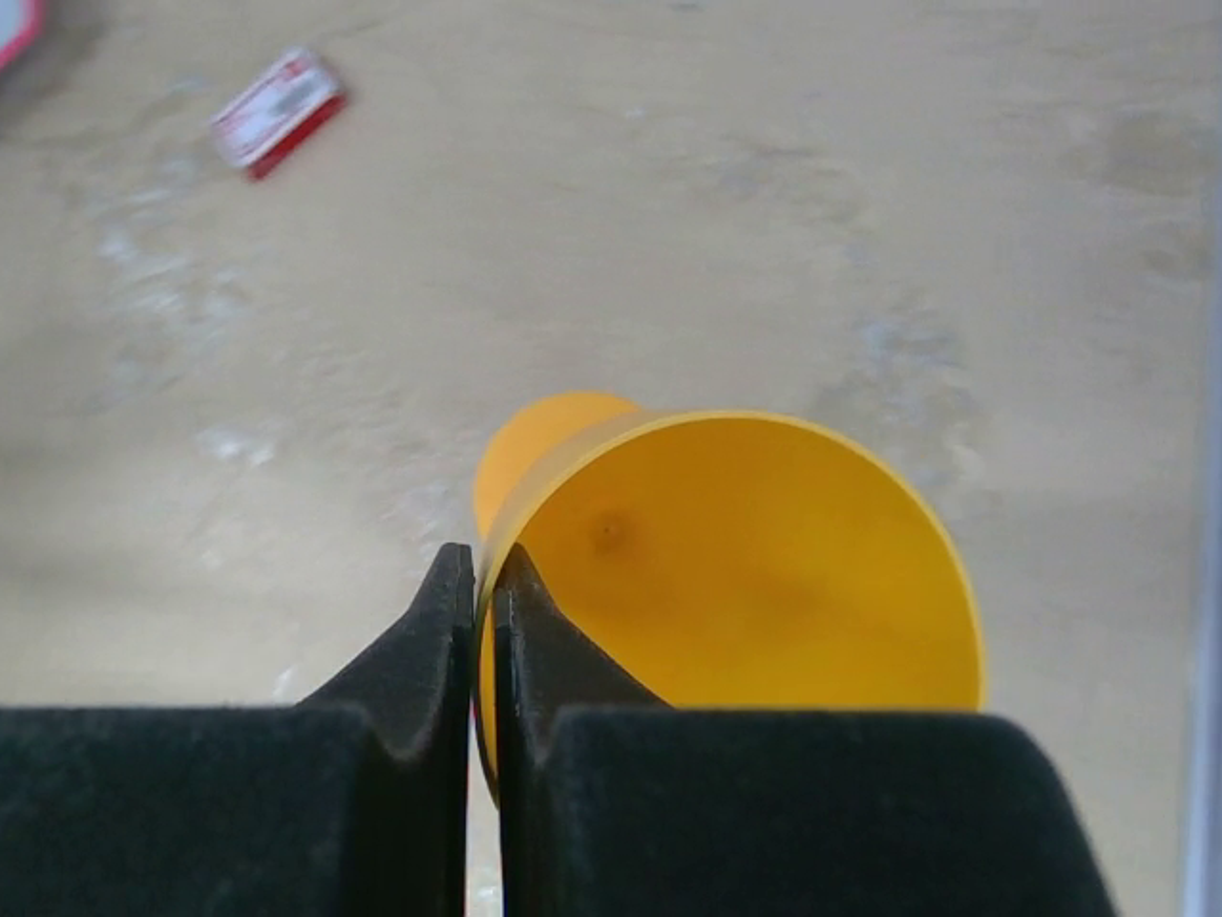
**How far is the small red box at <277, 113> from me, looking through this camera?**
approximately 17.8 inches

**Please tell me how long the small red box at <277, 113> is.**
approximately 2.9 inches

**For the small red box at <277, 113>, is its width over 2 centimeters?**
yes

